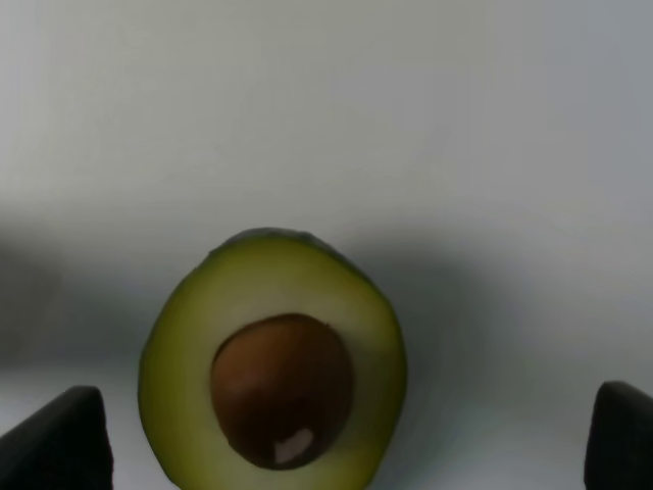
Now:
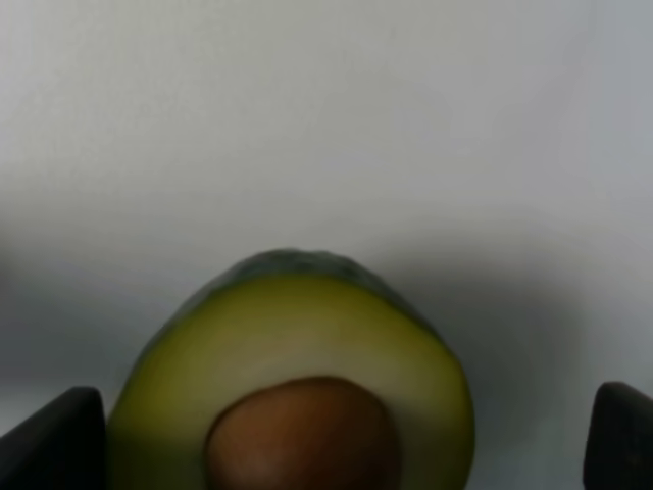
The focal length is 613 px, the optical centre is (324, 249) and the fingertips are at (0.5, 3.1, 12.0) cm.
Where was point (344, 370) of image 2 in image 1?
[305, 308]
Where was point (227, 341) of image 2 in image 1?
[223, 287]
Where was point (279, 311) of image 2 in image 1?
[257, 265]
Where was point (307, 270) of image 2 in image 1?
[275, 235]
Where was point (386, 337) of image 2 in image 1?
[334, 283]
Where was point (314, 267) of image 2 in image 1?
[280, 234]
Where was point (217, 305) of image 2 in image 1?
[215, 262]
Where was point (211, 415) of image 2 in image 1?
[215, 347]
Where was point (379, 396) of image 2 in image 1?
[332, 327]
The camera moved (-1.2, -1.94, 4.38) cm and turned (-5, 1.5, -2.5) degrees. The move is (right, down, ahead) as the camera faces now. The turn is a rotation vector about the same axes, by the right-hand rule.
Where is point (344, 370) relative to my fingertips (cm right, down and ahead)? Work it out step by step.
Same point in image 1: (305, 308)
Lens distortion: small
Without the rotation = (305, 308) rotated by (5, -1.5, 2.5) degrees = (288, 253)
Shift in y = 253 - 370 = -117 px
Pixels from centre = 253 - 249 = 4 px
Depth = (focal length * move down - pixels from centre * move ahead) / shift = (613 * (-1.94) - 4 * 4.38) / (-117) = (-1189.22 - 17.52) / (-117) = -1206.74 / (-117) = 10.3 cm
Right of the camera = (x - centre x) * depth / focal length = (344 - 324) * 10.3 / 613 = 0.3 cm
Down from the camera = (y - centre y) * depth / focal length = (370 - 249) * 10.3 / 613 = 2.0 cm
Offset = (right, down, depth) - fingertips = (0.3, 2.0, 10.3) - (0.5, 3.1, 12.0) = (-0.2, -1.1, -1.7) cm
Between the fingers? maybe
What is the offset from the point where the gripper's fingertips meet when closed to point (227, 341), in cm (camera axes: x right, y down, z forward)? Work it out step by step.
Same point in image 1: (223, 287)
Lens distortion: small
Without the rotation = (223, 287) rotated by (5, -1.5, 2.5) degrees = (206, 229)
Shift in y = 229 - 341 = -112 px
Pixels from centre = 229 - 249 = -20 px
Depth = (focal length * move down - pixels from centre * move ahead) / shift = (613 * (-1.94) - (-20) * 4.38) / (-112) = (-1189.22 - (-87.6)) / (-112) = -1101.62 / (-112) = 9.8 cm
Right of the camera = (x - centre x) * depth / focal length = (227 - 324) * 9.8 / 613 = -1.6 cm
Down from the camera = (y - centre y) * depth / focal length = (341 - 249) * 9.8 / 613 = 1.5 cm
Offset = (right, down, depth) - fingertips = (-1.6, 1.5, 9.8) - (0.5, 3.1, 12.0) = (-2.1, -1.6, -2.2) cm
Between the fingers? no
